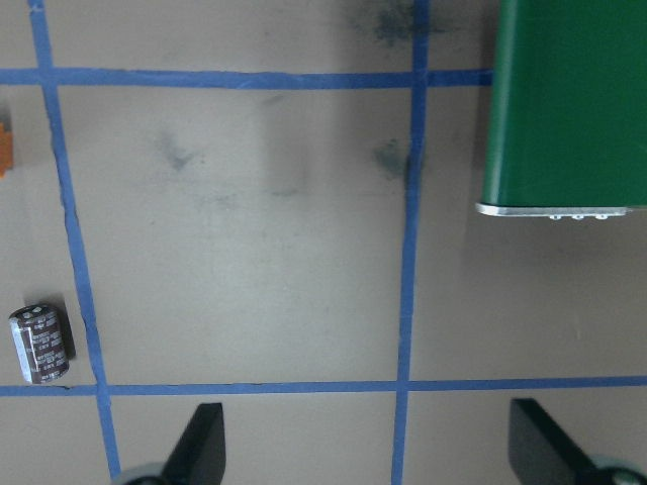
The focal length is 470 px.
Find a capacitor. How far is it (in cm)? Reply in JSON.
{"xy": [34, 323], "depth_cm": 32.5}
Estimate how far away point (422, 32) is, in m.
0.30
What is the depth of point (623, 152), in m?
0.26
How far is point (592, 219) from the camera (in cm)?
34.5
